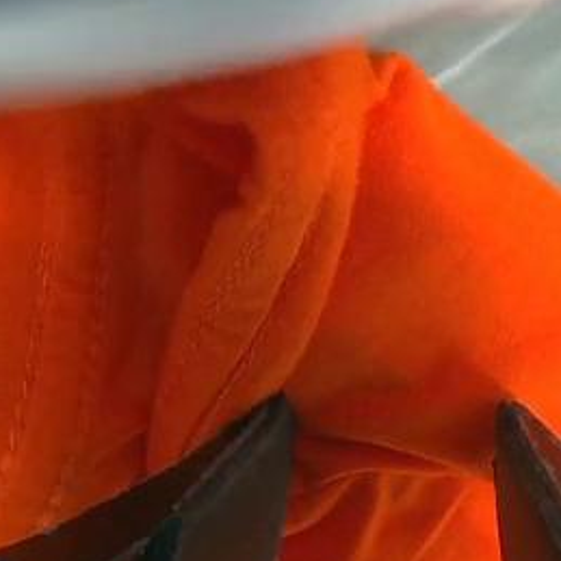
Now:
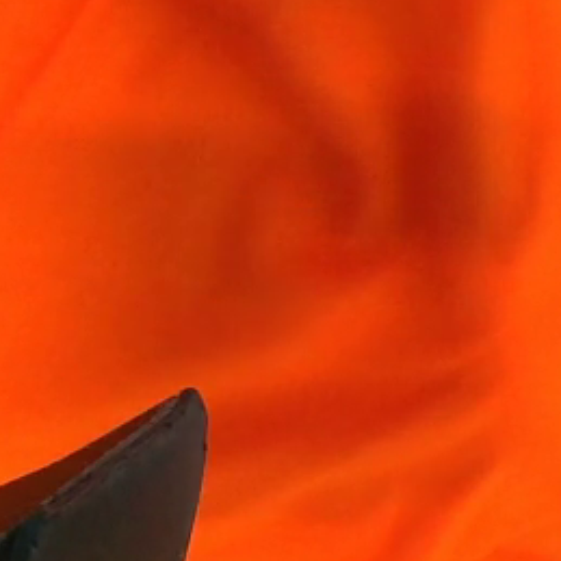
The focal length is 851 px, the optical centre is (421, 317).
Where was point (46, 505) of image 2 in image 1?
on the gripper
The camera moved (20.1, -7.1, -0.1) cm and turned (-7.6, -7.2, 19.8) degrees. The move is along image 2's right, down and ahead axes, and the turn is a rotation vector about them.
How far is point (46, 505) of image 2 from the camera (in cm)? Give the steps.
Match in image 1: it moves with the camera, so can't triangulate
Depth by eye: about 9.4 cm
